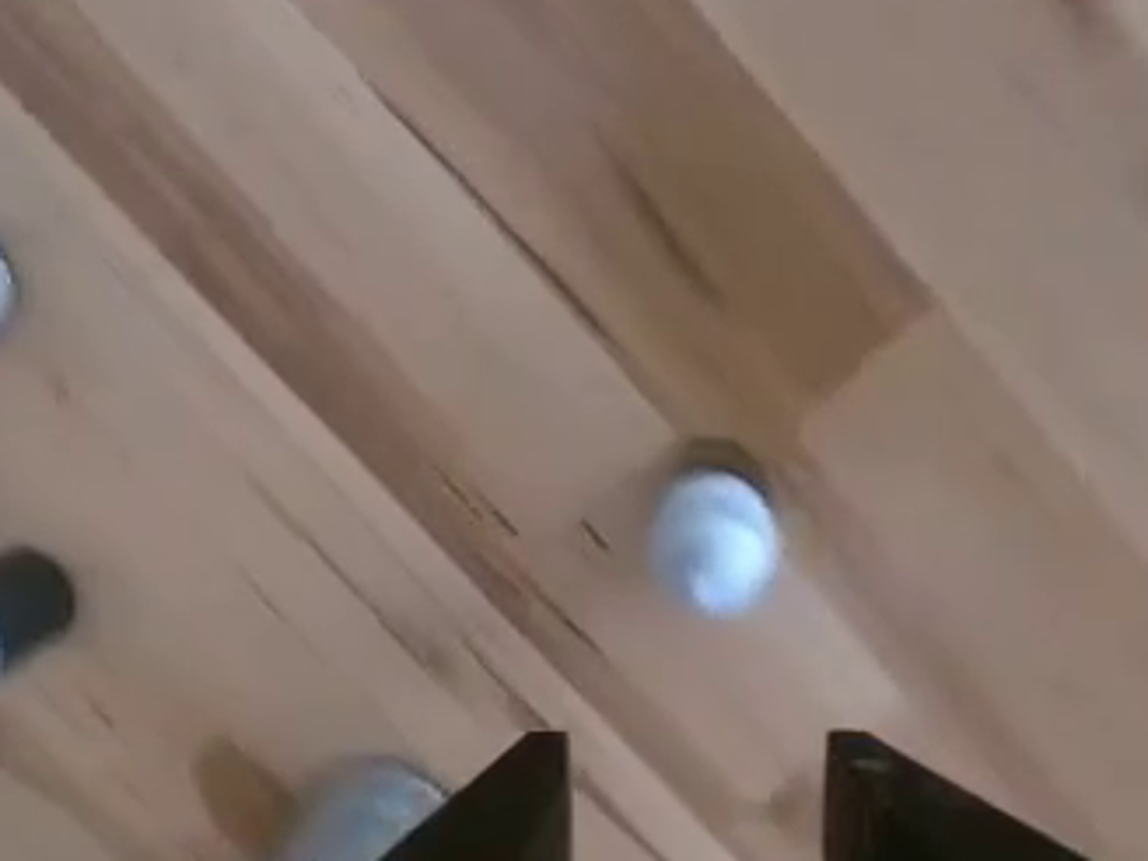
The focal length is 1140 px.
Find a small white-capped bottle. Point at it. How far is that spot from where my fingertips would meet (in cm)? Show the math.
Where the fingertips would meet: at (709, 774), depth ≈ 10.9 cm
Small white-capped bottle: at (708, 533), depth ≈ 14.6 cm
Forward = object depth − fingertip depth = 14.6 − 10.9 = 3.7 cm
Right of the fingertips ≈ 0.4 cm
Down from the fingertips ≈ -2.5 cm
Straight-line distance = √(forward² + right² + down²) = √(3.7² + 0.4² + (-2.5)²) = 4.5 cm
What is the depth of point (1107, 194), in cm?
16.7
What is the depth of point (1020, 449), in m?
0.18
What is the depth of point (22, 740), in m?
0.22
